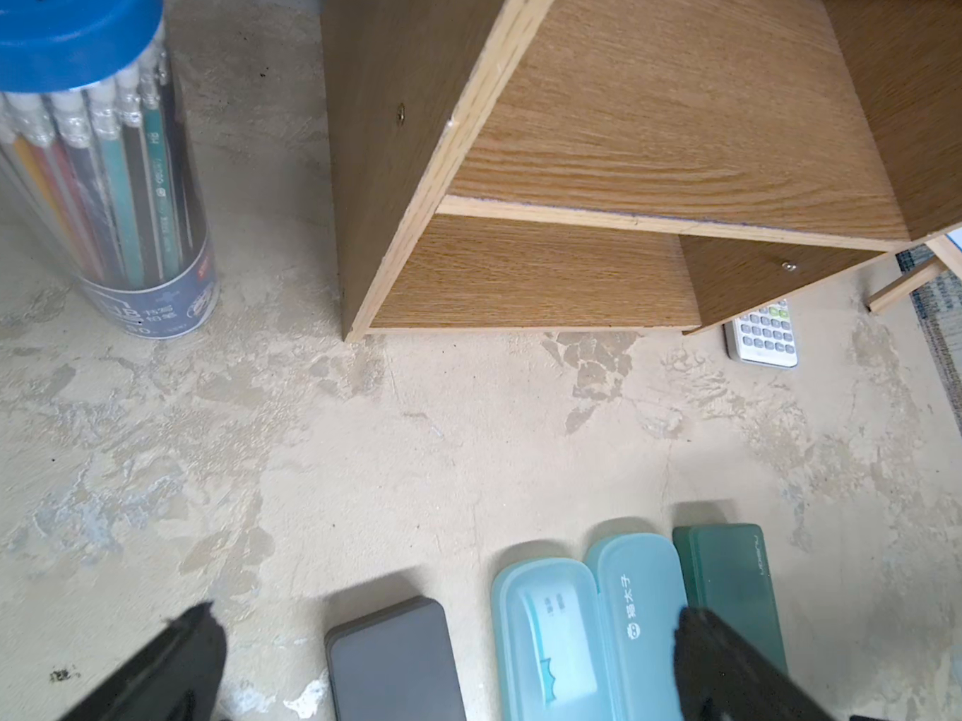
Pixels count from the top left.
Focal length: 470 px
**In the gripper frame, where vertically is the blue lid seen at 2,19 compared with the gripper's line of pointing, in inches? Return JSON. Positive means down.**
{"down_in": -4.1}

**Should the jaws be shifted right to match up with the blue lid seen at 2,19? Return JSON.**
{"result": false}

**what's the forward distance to the green case seen at 722,552 from the fingertips along the gripper's pointing direction
Measure in inches. Return JSON.**
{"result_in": 7.8}

**Give the horizontal offset in the image from the fingertips to the teal case seen at 585,623. Measure in inches. Return JSON. Count left as positive.**
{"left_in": -3.4}

**Find the distance between the teal case seen at 585,623 and the camera. Measure in inches. Return JSON.**
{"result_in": 12.4}

**How far left/right must the TCP travel to sit in line with the green case seen at 722,552, in inches? Return JSON. Use signs: + is left.**
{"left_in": -8.0}

